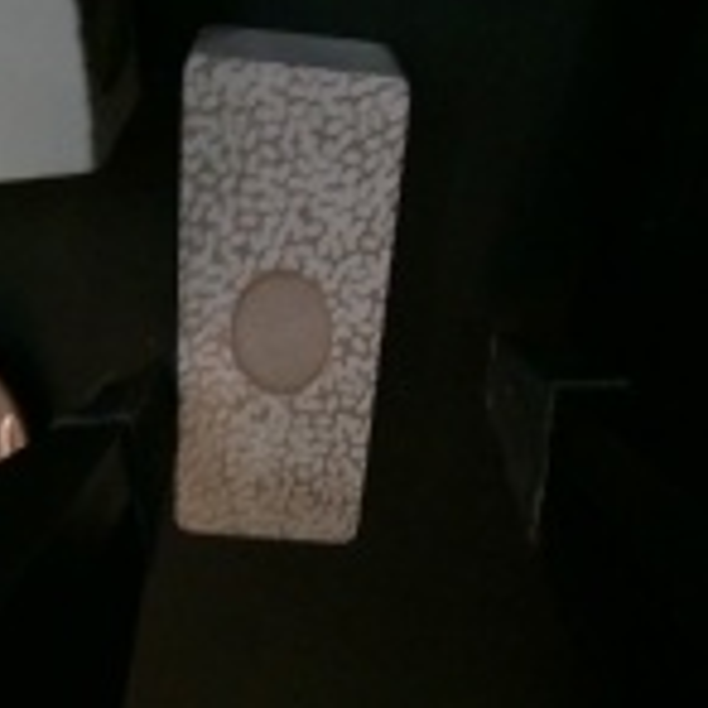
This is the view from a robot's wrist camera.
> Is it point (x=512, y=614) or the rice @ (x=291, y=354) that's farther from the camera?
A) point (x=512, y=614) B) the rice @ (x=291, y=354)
A) point (x=512, y=614)
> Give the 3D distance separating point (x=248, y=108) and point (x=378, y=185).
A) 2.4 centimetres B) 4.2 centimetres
A) 2.4 centimetres
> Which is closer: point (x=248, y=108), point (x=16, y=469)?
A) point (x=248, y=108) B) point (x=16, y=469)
B) point (x=16, y=469)
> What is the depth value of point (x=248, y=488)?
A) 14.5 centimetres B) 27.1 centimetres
A) 14.5 centimetres
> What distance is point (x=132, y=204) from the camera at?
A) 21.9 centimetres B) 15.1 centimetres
B) 15.1 centimetres
